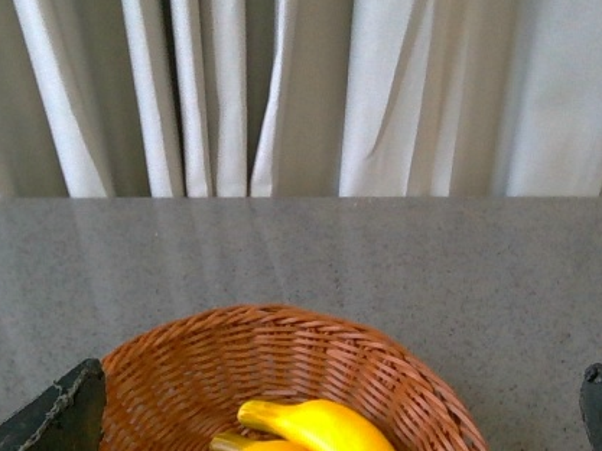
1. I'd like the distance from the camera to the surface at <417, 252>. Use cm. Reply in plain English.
Its depth is about 56.4 cm.
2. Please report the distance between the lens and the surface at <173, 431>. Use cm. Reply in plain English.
It's about 36.5 cm away.
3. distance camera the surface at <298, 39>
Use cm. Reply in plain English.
Depth: 57.6 cm.
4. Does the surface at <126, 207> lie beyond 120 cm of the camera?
no
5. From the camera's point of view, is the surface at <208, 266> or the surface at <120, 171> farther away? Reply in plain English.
The surface at <120, 171> is deeper.
